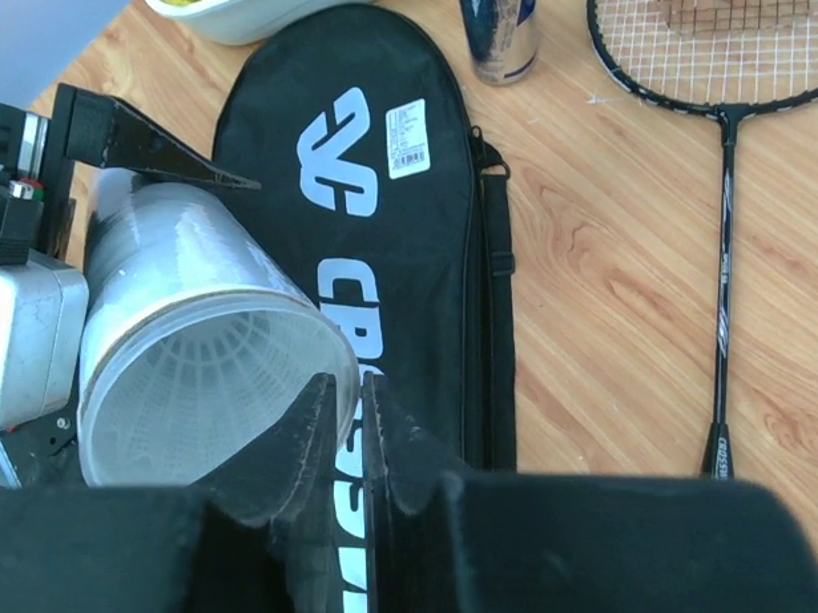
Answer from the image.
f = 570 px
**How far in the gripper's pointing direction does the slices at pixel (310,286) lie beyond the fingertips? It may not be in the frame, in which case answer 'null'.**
null

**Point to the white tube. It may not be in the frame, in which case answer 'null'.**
(189,359)

